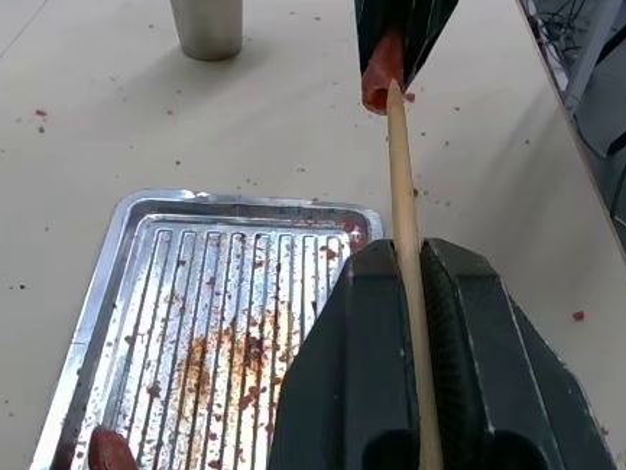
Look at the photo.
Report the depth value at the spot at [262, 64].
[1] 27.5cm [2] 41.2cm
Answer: 2
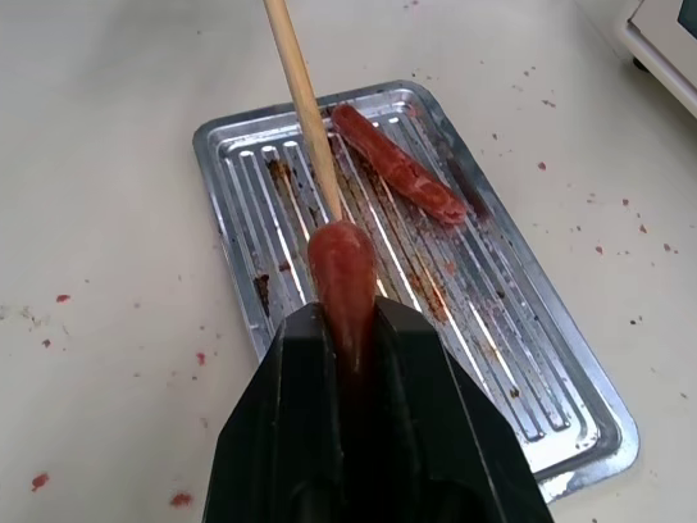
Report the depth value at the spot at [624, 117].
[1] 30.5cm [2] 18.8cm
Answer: 1
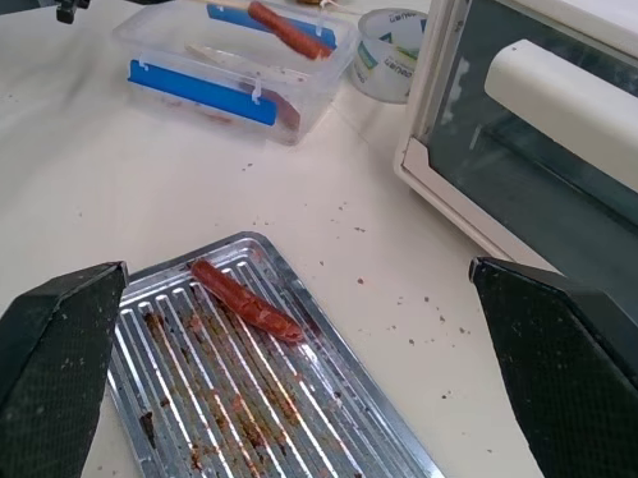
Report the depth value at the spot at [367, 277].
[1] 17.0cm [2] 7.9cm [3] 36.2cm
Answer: 3
